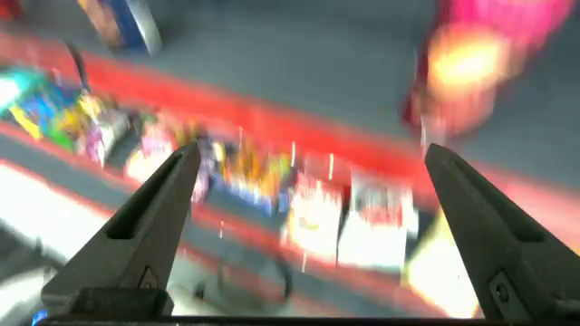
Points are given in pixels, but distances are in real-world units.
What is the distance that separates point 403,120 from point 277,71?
0.133m

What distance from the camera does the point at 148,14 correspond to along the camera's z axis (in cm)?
33.4

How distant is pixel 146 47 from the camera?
34.1 cm

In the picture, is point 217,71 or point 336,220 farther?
point 336,220

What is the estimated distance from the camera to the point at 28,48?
0.380 metres

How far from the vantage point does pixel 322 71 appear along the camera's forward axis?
30.4 centimetres

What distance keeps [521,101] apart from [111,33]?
418mm

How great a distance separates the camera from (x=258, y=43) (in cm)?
33.4

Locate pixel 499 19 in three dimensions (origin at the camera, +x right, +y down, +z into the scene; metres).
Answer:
(0.122, -0.084, 0.173)

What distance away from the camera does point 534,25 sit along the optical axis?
0.572 ft

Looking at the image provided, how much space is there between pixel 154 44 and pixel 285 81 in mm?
166

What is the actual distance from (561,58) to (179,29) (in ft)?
1.365

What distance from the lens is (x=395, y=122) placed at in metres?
0.265

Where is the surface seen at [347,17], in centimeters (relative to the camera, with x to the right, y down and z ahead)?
(6.8, -17.5, 35.5)

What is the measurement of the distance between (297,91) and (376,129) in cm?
8.3

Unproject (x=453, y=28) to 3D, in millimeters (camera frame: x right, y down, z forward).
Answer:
(104, -87, 190)

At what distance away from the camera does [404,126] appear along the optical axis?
263mm

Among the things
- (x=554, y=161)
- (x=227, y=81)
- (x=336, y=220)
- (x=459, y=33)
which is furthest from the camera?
(x=336, y=220)

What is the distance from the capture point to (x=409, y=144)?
10.32 inches

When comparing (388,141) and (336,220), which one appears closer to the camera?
(388,141)

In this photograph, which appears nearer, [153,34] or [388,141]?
[388,141]

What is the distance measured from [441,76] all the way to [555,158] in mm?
124

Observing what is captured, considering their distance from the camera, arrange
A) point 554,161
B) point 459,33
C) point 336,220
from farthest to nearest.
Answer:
point 336,220 > point 554,161 > point 459,33
